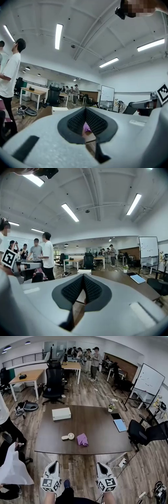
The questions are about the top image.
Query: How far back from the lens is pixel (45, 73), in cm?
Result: About 549.3 centimetres.
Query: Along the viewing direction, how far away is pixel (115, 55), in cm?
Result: It's 233.3 centimetres away.
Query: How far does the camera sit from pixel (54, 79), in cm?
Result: Depth: 549.7 centimetres.
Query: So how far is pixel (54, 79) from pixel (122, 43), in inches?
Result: 266.5 inches or so.
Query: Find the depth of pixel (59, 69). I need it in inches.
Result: It's about 117.2 inches away.
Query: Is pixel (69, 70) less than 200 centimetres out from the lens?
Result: no
